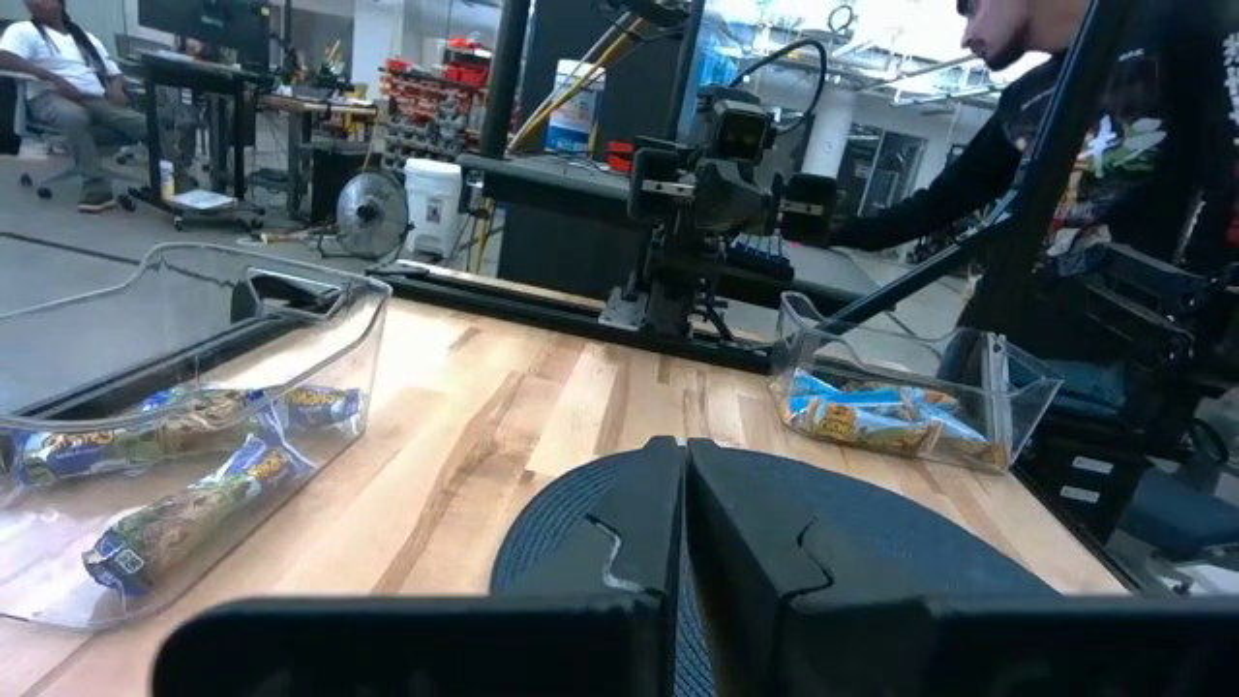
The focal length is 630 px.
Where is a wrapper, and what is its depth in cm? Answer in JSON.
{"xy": [157, 535], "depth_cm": 35.0}
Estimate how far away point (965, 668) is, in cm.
3.5
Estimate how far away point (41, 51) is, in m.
3.59
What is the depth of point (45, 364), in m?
0.47
